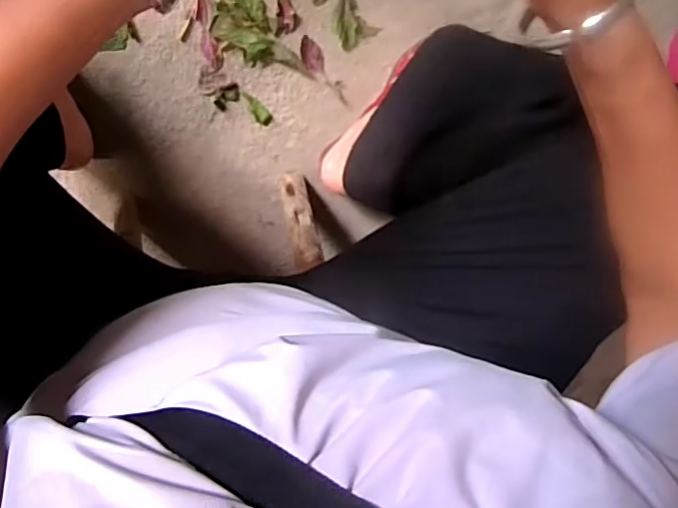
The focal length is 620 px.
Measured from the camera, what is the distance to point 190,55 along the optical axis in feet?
2.01

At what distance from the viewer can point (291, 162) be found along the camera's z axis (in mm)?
704

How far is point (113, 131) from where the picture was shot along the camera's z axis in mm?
638

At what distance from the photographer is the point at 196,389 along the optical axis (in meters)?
0.26

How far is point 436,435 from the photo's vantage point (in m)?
0.22

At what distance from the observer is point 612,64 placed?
0.24 m

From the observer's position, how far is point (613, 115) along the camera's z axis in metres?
0.27

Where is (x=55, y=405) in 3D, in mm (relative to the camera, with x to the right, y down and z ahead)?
(-154, 90, 307)

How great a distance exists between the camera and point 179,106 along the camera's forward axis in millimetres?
640

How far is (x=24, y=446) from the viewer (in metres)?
0.21
